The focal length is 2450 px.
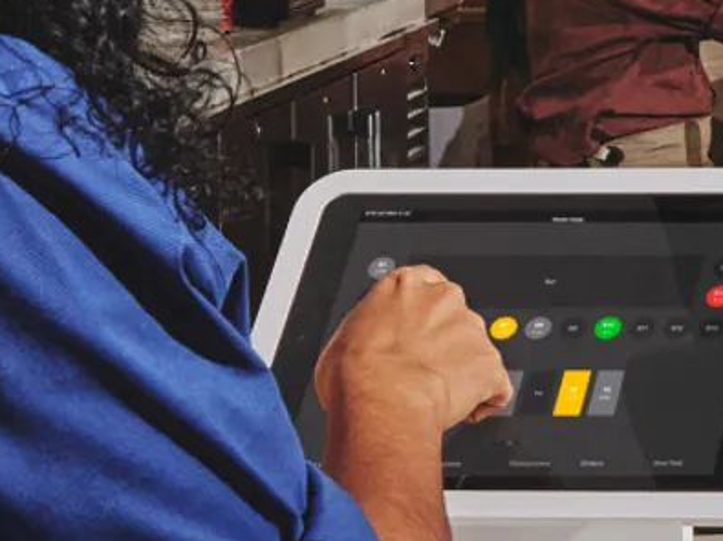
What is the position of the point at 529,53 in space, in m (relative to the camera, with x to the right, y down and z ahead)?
(0.36, -0.47, 5.28)

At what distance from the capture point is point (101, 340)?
2.66 feet

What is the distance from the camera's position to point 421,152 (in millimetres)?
5929

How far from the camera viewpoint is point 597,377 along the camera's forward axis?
4.00 feet

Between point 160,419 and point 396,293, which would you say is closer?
point 160,419

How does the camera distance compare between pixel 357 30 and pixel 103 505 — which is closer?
pixel 103 505

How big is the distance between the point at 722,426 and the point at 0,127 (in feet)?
1.59

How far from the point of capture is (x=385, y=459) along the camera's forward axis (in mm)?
1017

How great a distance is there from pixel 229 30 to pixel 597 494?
3.55 meters

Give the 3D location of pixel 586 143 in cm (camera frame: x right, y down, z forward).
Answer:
(48, -27, 518)

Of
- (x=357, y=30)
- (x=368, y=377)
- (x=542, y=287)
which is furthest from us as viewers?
(x=357, y=30)

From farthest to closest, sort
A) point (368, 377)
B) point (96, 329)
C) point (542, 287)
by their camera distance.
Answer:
point (542, 287) > point (368, 377) > point (96, 329)

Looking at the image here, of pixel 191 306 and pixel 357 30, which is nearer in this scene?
pixel 191 306

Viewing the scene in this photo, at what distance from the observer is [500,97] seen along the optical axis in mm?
5957

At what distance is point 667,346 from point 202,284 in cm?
42

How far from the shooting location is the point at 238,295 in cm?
92

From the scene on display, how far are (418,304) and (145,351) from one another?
1.03 ft

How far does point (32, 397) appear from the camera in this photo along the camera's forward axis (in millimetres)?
811

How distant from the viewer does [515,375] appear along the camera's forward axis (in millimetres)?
1230

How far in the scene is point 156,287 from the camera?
2.76 feet

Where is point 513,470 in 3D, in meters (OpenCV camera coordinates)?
(0.07, 0.10, 1.19)

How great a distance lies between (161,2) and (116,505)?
1.05 ft

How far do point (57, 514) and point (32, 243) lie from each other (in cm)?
9
